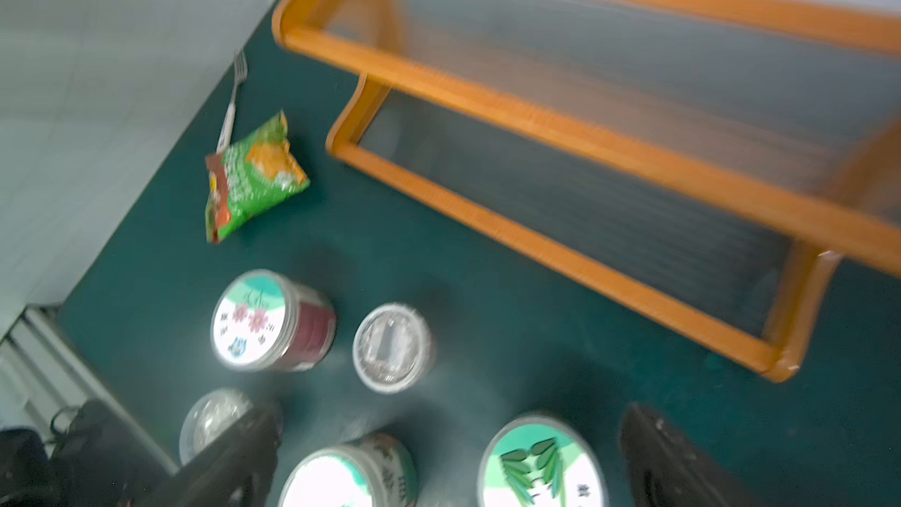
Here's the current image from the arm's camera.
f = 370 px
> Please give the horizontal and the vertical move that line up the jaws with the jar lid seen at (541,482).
6.4 centimetres right and 16.8 centimetres down, roughly.
